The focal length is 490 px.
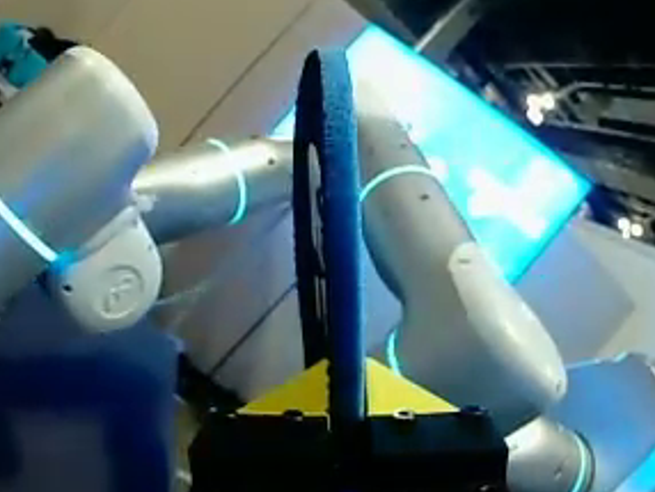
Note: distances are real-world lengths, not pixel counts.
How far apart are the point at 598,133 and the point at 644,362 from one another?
5964mm

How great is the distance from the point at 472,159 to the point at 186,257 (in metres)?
1.360

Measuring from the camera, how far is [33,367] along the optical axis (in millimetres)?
642

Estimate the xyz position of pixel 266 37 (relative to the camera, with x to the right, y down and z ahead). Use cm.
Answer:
(-28.3, -93.0, 202.9)

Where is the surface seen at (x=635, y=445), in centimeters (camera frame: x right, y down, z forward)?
(30.9, 22.0, 39.8)

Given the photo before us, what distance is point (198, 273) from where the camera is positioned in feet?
7.266

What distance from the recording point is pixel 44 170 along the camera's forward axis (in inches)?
9.55

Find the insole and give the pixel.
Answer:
[335, 211]

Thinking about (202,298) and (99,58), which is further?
(202,298)

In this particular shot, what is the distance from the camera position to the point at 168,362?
988mm

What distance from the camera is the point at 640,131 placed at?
4.644 m

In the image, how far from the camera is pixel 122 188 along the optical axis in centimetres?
28.4

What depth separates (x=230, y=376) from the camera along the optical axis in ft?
7.793

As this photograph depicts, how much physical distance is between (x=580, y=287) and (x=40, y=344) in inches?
92.83

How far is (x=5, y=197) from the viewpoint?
23.2cm

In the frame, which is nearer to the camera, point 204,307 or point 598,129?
point 204,307

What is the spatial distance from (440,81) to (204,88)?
42.37 inches
